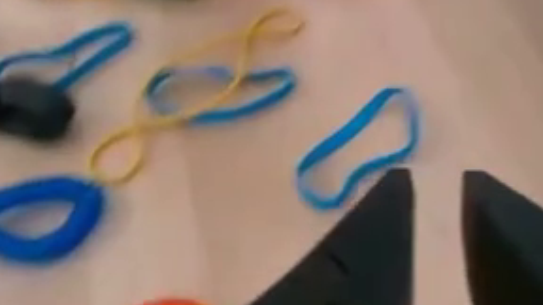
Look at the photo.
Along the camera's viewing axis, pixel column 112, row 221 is 288 millimeters out.
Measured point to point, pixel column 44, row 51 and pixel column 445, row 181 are 232 millimeters apart.
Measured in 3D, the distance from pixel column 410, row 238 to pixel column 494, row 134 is 210 millimeters.
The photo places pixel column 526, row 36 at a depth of 303 millimeters.
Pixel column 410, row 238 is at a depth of 80 millimeters.
